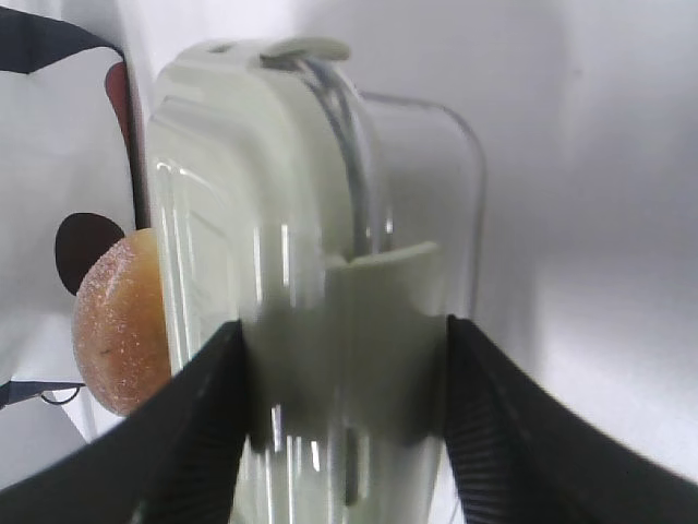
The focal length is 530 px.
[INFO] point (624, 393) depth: 13.0 centimetres
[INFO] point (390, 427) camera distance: 10.5 centimetres
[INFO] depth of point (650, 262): 12.0 centimetres
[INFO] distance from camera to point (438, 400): 11.0 centimetres
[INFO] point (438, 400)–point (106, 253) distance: 23.3 centimetres
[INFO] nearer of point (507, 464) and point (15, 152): Point (507, 464)
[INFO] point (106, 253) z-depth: 28.7 centimetres
